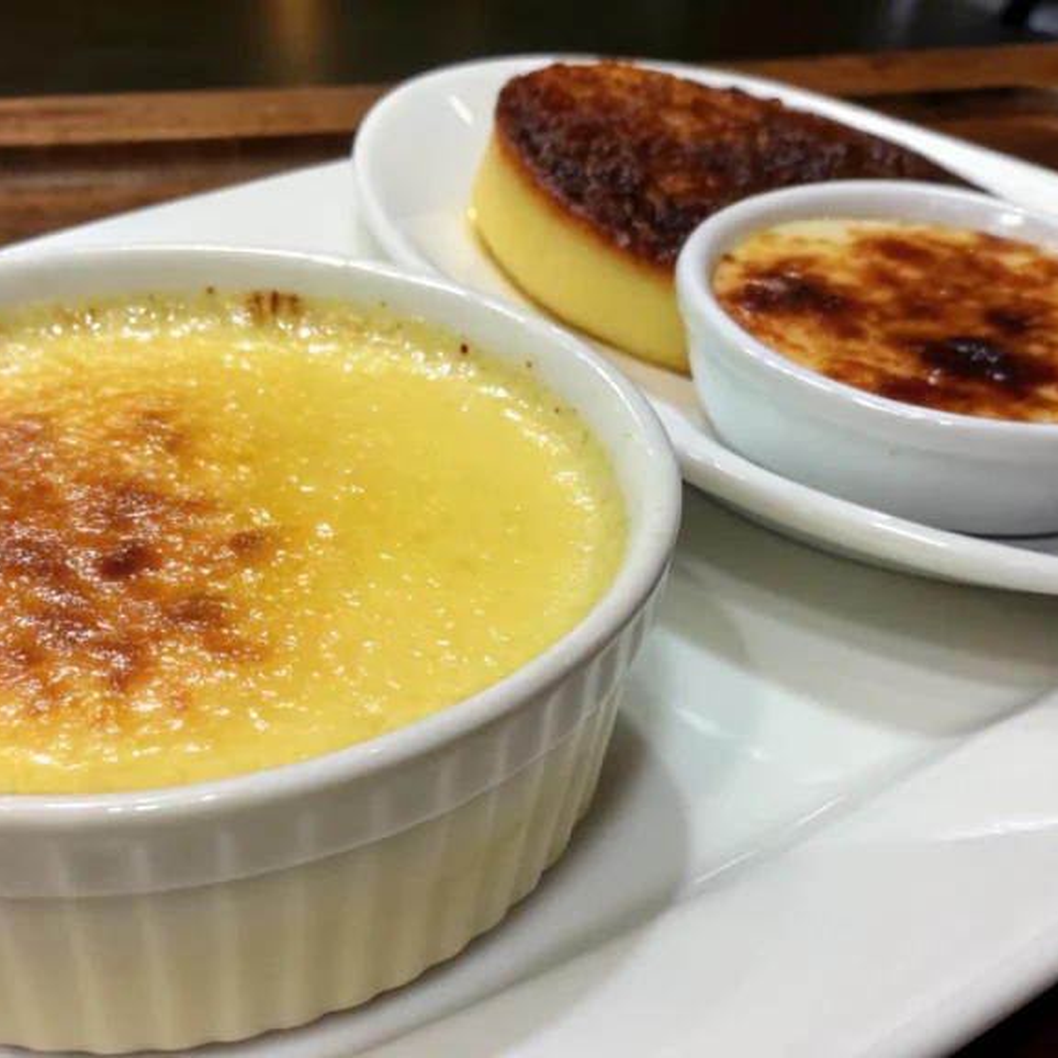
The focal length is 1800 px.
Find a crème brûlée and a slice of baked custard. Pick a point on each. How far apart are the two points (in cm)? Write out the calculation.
Crème brûlée: pixel (133, 546), depth ≈ 18.6 cm
Slice of baked custard: pixel (640, 186), depth ≈ 27.3 cm
Difference across the image ≈ 8.2 cm
Depth difference = 27.3 - 18.6 = 8.7 cm
Straight-line distance = √(difference across the image² + depth difference²) = √(8.2² + 8.7²) = 12.0 cm
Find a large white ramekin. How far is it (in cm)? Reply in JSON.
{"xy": [138, 856], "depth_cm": 14.7}
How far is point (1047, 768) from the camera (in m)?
0.191
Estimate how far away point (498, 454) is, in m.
0.202
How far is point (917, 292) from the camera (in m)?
0.250
